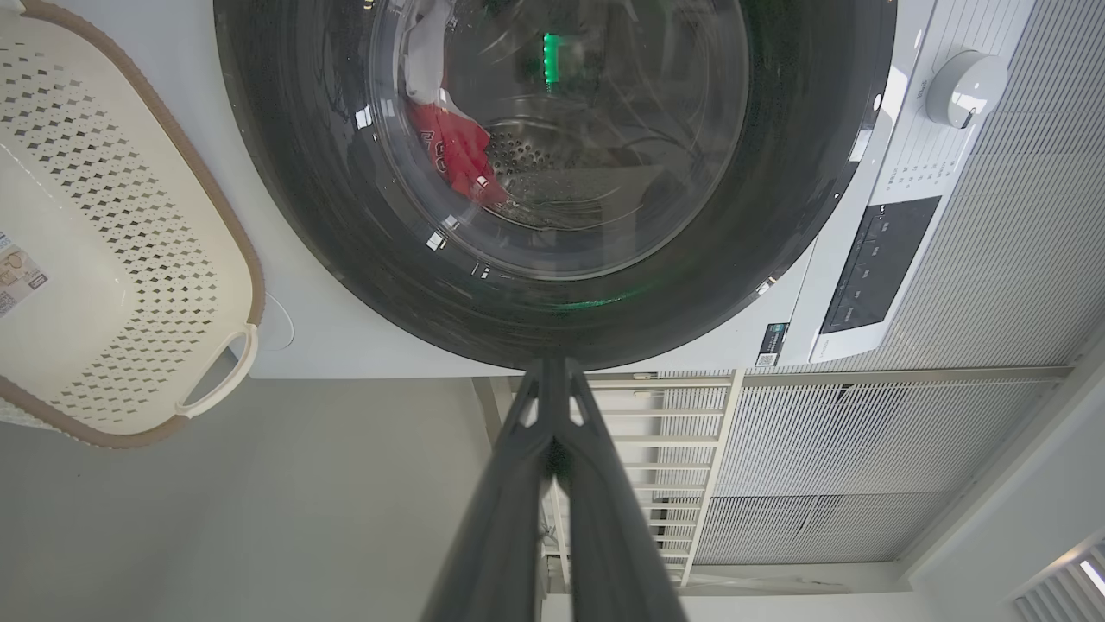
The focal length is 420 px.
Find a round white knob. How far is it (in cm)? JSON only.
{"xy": [965, 85], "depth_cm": 31.2}
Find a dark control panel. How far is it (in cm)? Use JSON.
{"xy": [876, 263], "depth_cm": 41.9}
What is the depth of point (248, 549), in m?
0.576
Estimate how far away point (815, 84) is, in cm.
29.2
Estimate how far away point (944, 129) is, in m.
0.345
